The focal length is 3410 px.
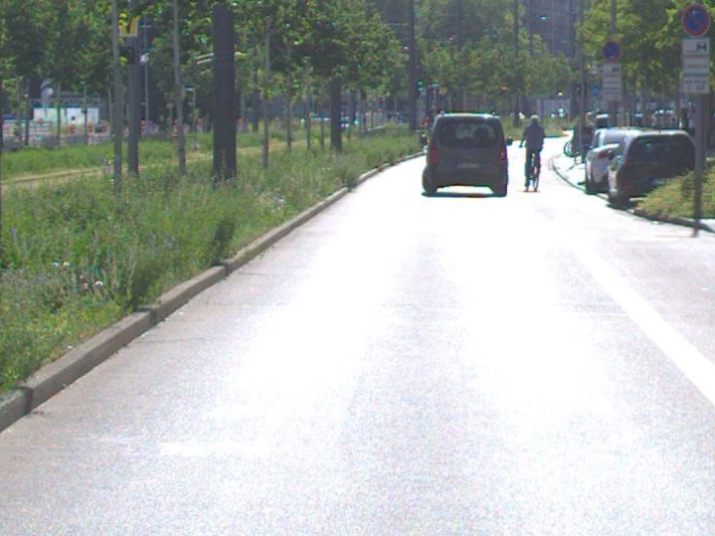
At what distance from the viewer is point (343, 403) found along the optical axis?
19.0m

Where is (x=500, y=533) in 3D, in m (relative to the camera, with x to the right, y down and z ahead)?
(0.55, 1.01, 13.02)

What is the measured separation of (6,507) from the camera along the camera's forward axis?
537 inches

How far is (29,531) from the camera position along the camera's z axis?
42.3 ft

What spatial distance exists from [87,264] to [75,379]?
6.99 metres

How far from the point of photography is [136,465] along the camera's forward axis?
50.4 feet

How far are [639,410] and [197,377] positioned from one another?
2.92m

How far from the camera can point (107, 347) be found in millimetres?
21447

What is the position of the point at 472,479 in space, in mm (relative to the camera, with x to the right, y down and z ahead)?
(511, 933, 15153)

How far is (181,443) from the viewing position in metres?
16.5

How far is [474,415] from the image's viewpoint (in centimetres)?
1845

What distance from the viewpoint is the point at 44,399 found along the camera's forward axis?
17.6 m

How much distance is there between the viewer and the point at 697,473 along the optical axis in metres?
15.4

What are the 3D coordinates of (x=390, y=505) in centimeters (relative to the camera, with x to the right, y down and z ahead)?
(13, 96, 1396)

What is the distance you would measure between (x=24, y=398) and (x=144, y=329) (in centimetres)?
736
